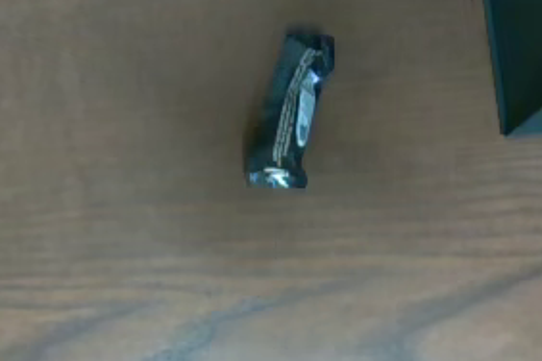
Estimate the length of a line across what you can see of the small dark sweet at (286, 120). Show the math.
Physical size: about 8.1 cm
Endpoints: (271, 188), (308, 31)
Size in pixels = sqrt((308 - 271)^2 + (188 - 31)^2) = 161 px
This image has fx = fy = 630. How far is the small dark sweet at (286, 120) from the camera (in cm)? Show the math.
Distance = focal length * physical size / size in pixels = 630 * 8.1 / 161 = 31.7 cm
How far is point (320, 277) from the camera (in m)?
0.32
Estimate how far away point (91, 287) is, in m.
0.33
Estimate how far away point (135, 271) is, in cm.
32.7
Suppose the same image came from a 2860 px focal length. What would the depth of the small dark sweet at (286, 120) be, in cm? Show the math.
Distance = focal length * physical size / size in pixels = 2860 * 8.1 / 161 = 143.9 cm
